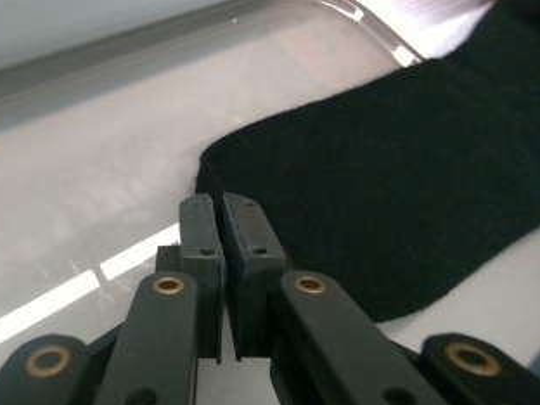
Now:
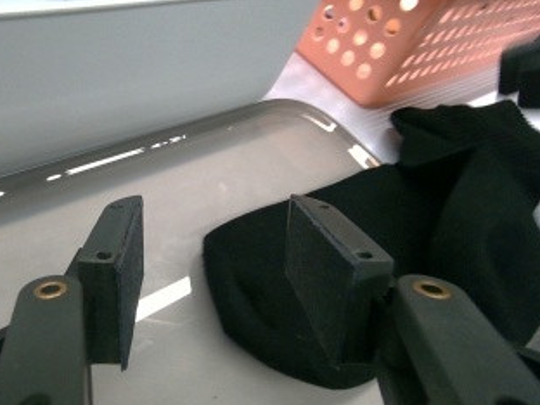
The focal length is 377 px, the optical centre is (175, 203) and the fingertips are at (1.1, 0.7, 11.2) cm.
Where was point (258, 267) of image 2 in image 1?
[260, 190]
